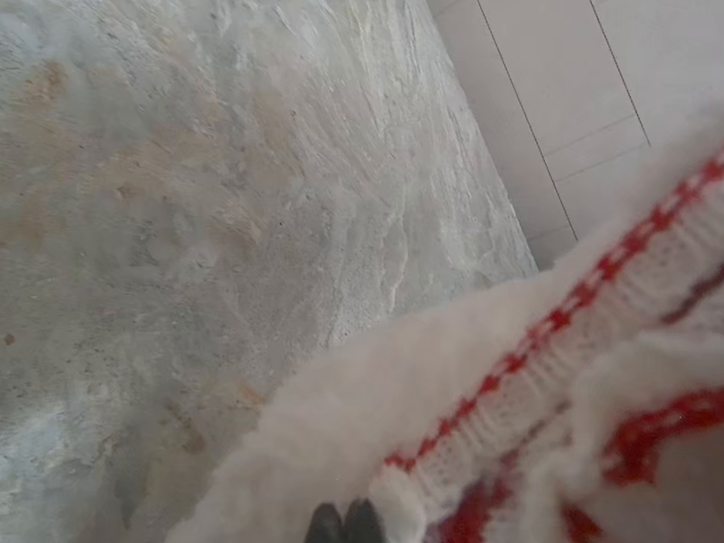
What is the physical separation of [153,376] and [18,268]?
7.5 cm

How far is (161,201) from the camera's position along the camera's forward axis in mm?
275

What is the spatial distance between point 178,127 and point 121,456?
0.169m

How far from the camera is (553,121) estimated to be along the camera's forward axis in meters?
0.707

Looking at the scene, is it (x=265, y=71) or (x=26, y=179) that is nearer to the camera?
(x=26, y=179)

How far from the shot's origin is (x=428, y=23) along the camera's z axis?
65.5cm

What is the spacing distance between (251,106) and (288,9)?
120 millimetres

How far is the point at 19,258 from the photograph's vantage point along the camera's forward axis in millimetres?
214

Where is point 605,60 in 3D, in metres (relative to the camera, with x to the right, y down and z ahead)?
(0.309, -0.253, 0.657)

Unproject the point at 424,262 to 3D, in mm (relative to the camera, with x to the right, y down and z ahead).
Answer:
(55, -8, 479)

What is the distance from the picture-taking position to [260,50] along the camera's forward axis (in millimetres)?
376

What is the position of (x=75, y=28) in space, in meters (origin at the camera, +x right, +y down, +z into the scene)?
(-0.153, -0.121, 0.260)

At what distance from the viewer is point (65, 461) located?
210 mm

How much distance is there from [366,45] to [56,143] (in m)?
0.346

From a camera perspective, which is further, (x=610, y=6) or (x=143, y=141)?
(x=610, y=6)

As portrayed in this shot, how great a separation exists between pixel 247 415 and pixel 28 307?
12.2 centimetres

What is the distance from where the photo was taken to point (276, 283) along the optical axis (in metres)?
0.326

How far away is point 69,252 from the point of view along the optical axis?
230 mm

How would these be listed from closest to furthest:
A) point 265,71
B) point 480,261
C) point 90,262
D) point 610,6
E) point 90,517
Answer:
point 90,517 < point 90,262 < point 265,71 < point 480,261 < point 610,6

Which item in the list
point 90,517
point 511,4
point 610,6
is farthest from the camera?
point 511,4

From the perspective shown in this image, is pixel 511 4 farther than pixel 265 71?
Yes

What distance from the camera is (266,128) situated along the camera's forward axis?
0.358 m

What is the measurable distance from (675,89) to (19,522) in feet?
2.406
